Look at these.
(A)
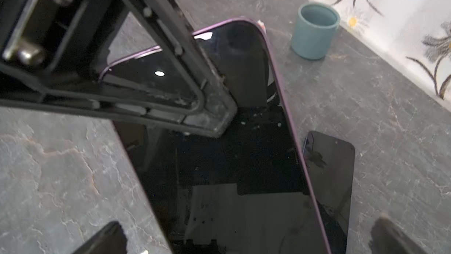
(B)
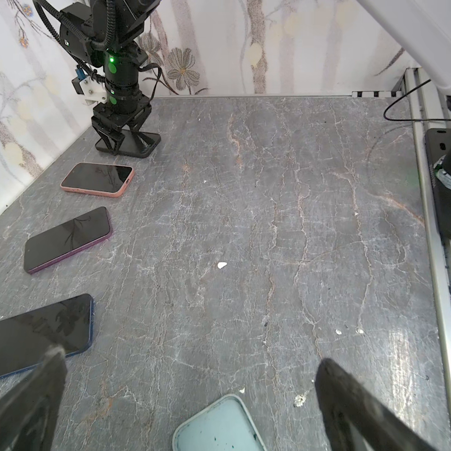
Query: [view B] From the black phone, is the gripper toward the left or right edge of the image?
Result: right
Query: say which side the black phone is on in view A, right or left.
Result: right
